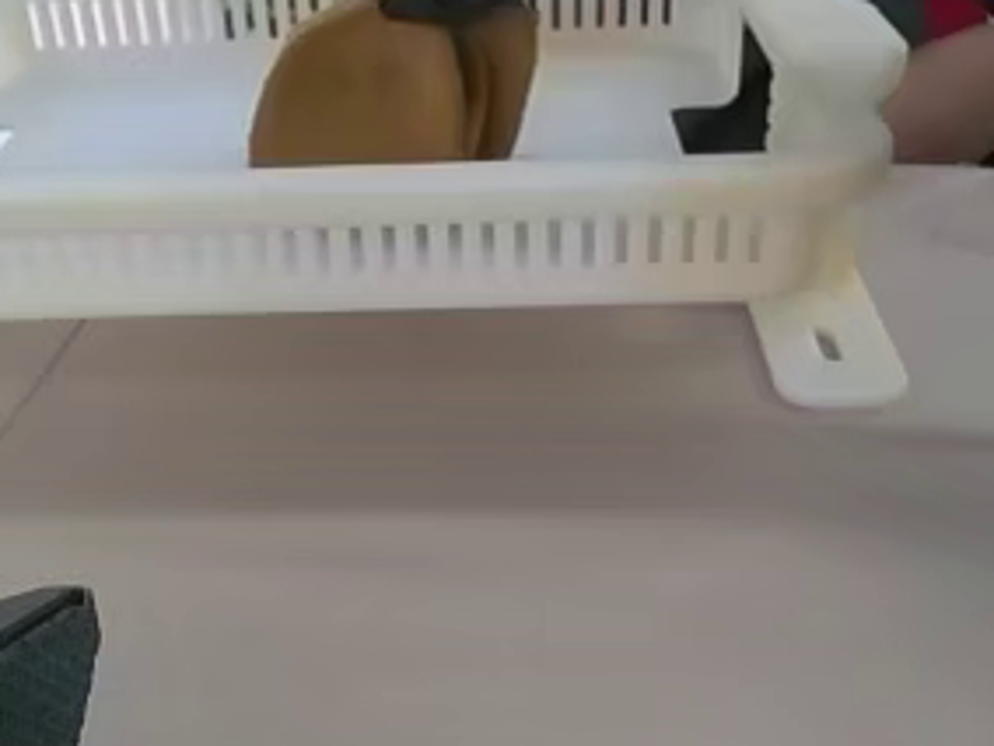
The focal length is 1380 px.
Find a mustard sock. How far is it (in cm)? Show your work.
Position in the image: (383, 78)
Endpoints: (264, 80), (530, 80)
Size in the image = 530 - 264 = 266 px
True size ≈ 8.8 cm
Depth = focal length · true size / size in the image = 1380 · 8.8 / 266 = 45.7 cm
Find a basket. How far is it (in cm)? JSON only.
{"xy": [292, 232], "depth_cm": 37.5}
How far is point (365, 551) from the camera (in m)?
0.40
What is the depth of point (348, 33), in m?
0.43
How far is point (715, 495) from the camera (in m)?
0.41
